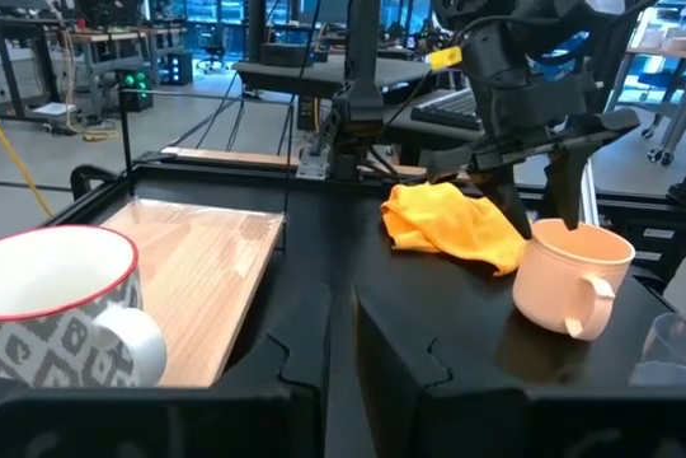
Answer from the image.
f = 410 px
Q1. From the handle at [126, 325], is the gripper toward the left or right edge of the image?
A1. Right

Q2. Toward which side of the frame must the orange-yellow cloth at [440, 222] be moved to get to the mug at [38, 294]? Say left or right.
A2. Left

Q3. what vertical direction in the picture gets the gripper closer to the handle at [126, 325], down or up?
A3. Down

Q4. When the handle at [126, 325] is moved to the orange-yellow cloth at [440, 222], is the motion up or down in the image?
A4. Up

Q5. If a person carried the handle at [126, 325] to the orange-yellow cloth at [440, 222], would they be moving it farther from the camera or closer to the camera?
A5. Farther

Q6. Destination is the mug at [38, 294]. Moving the orange-yellow cloth at [440, 222] there: closer to the camera or farther from the camera?
A6. Closer

Q7. For reaching the orange-yellow cloth at [440, 222], does the mug at [38, 294] go up or down in the picture?
A7. Up

